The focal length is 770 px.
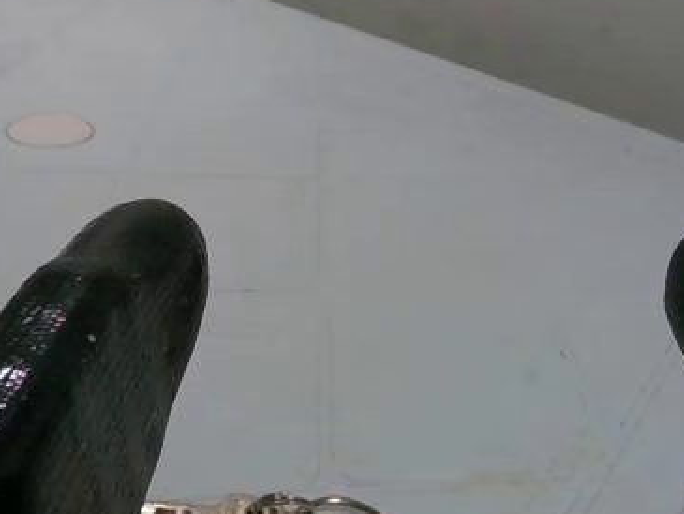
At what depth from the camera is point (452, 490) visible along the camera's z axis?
286 millimetres

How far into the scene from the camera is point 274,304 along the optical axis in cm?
36.2

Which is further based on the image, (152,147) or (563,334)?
(152,147)

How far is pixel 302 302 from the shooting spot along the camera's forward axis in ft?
1.201

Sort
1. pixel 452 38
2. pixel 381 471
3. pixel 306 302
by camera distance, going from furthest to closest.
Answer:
pixel 452 38 → pixel 306 302 → pixel 381 471

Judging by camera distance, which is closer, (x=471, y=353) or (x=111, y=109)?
(x=471, y=353)

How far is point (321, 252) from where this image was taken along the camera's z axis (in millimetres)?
405

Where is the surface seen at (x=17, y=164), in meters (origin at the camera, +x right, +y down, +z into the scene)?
(-0.187, -0.054, 0.446)

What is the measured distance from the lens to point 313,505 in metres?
0.271

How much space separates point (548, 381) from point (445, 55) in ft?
1.937

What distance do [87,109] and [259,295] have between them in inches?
9.31

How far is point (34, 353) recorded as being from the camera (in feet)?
0.220

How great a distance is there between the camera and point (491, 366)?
13.59 inches

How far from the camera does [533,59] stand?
0.812 meters

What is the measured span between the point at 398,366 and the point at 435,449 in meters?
0.046

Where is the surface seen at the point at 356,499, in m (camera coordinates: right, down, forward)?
(0.006, 0.084, 0.275)

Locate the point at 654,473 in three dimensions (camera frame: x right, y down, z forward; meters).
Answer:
(0.125, 0.086, 0.305)

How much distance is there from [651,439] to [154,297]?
290mm

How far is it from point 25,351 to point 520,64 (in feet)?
2.680

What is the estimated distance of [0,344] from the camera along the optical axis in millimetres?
68

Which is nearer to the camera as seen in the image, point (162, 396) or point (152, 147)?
point (162, 396)

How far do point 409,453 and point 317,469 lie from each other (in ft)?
0.121

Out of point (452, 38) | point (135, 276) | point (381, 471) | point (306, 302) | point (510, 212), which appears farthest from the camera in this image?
point (452, 38)
